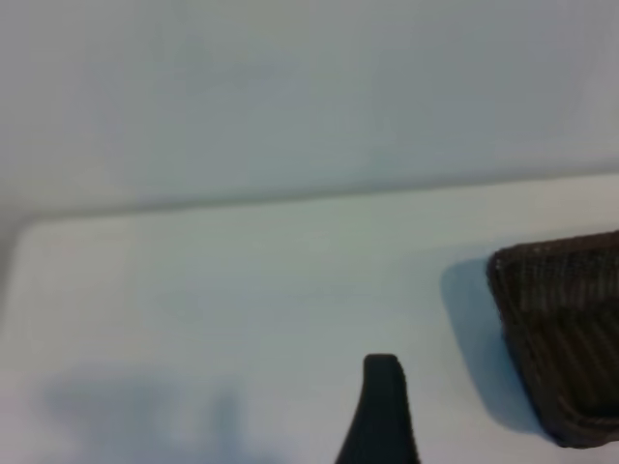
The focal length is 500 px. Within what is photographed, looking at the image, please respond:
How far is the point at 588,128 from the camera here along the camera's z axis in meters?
0.627

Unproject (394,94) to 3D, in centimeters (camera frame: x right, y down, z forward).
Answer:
(8.8, -14.0, 56.1)

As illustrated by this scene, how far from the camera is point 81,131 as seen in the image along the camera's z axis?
55.6 cm

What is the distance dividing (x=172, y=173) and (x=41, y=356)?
24.3cm

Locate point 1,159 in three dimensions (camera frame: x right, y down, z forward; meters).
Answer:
(-0.357, -0.067, 0.572)

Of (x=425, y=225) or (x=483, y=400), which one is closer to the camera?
(x=483, y=400)

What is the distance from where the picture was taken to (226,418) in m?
0.461

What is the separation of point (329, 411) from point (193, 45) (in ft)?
1.228

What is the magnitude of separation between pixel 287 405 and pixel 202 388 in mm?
83

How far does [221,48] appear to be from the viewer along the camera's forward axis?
1.637 feet

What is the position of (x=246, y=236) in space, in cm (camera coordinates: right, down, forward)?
(-8.1, 2.0, 58.3)

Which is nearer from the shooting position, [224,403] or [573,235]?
[224,403]

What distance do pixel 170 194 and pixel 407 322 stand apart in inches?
13.14

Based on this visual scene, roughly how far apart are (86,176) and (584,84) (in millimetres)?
592

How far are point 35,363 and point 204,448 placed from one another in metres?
0.189

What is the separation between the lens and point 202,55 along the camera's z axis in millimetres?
502

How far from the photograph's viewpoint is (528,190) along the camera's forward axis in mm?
637

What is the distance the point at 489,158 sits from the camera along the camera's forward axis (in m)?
0.647

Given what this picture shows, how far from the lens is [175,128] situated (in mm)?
564

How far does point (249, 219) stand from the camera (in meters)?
0.598
